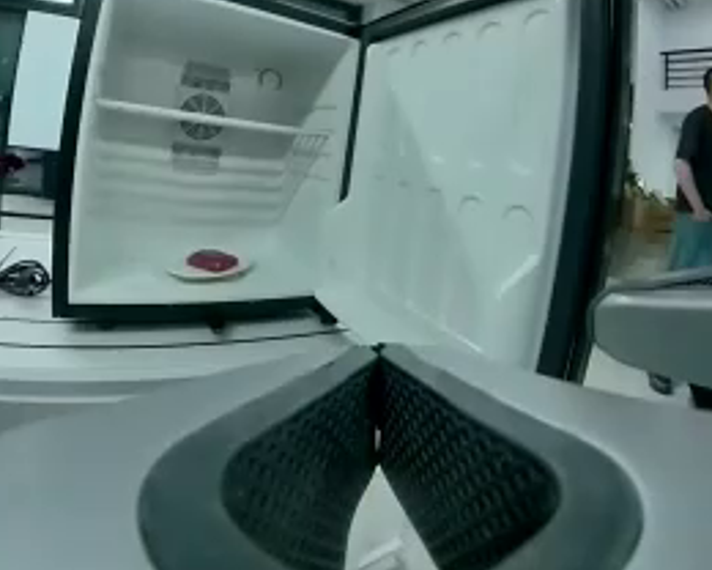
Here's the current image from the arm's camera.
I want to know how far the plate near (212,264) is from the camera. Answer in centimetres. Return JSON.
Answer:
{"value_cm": 66.9}
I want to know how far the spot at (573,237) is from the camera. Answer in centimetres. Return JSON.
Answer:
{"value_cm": 29.4}
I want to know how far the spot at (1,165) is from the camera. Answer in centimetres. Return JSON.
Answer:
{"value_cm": 260.0}
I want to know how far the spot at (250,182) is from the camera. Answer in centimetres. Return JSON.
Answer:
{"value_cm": 77.4}
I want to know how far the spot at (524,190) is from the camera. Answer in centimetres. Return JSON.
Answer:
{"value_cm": 33.8}
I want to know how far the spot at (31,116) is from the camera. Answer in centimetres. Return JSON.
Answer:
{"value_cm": 218.2}
